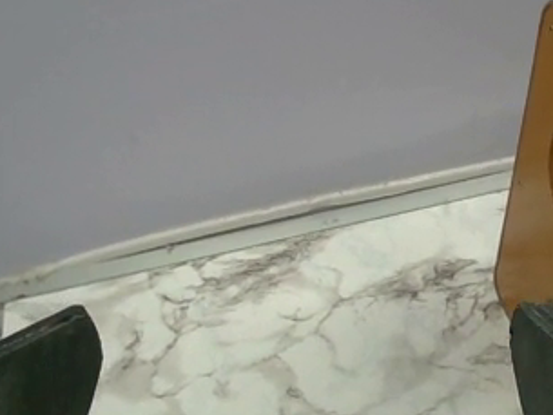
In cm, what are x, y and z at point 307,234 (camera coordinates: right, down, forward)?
(3.1, 2.7, 68.8)

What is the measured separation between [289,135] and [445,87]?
146 millimetres

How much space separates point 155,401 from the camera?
0.60 metres

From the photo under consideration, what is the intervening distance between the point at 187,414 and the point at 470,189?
1.117 feet

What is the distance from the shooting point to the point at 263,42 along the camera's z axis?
565mm

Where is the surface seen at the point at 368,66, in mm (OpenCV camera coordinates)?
(79, -119, 598)

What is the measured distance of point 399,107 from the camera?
2.100 ft

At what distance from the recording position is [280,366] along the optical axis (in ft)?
1.98

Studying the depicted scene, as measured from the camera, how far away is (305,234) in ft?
2.26

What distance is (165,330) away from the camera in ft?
2.11

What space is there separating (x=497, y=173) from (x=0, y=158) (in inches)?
18.02

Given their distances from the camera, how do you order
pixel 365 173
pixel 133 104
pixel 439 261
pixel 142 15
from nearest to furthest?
1. pixel 142 15
2. pixel 133 104
3. pixel 439 261
4. pixel 365 173

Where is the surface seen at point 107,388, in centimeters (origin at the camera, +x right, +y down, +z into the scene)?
(-14.3, 15.5, 61.7)

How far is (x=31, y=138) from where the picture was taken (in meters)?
0.60

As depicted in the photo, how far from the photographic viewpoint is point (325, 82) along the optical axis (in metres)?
0.60

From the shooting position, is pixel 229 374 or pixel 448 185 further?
pixel 448 185

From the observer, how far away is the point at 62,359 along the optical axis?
0.434 ft

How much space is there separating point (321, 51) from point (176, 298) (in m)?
0.26

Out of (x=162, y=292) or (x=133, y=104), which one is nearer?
(x=133, y=104)

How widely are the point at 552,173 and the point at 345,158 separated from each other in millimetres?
266

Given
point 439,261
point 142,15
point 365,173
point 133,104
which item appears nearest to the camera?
point 142,15

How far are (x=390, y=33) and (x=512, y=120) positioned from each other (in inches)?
6.98

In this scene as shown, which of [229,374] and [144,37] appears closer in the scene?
[144,37]
